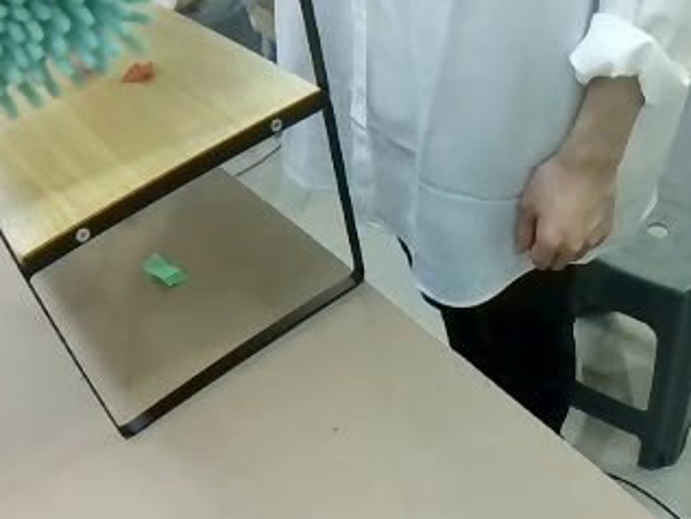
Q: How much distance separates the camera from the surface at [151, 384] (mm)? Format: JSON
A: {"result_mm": 534}
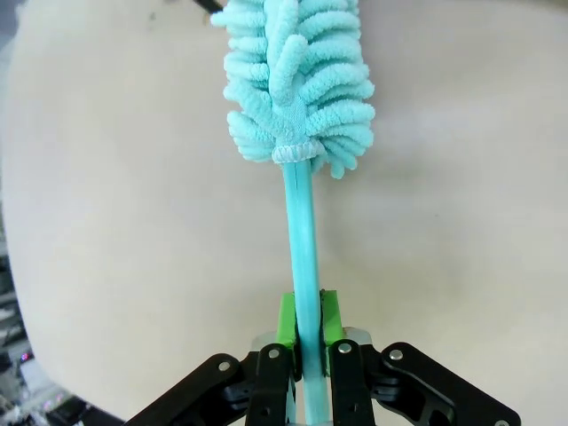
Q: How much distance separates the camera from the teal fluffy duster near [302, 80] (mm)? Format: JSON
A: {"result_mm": 107}
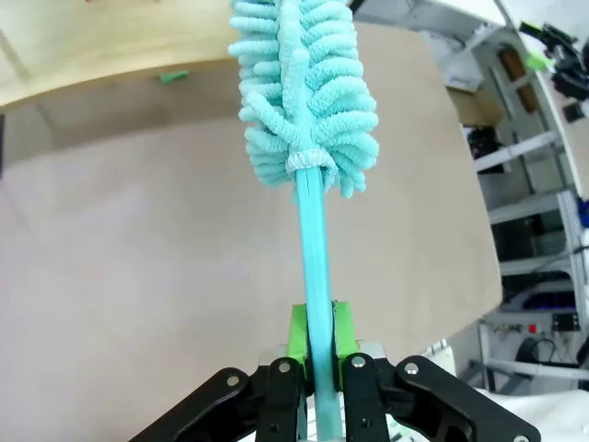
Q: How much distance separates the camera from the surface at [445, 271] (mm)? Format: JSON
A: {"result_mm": 545}
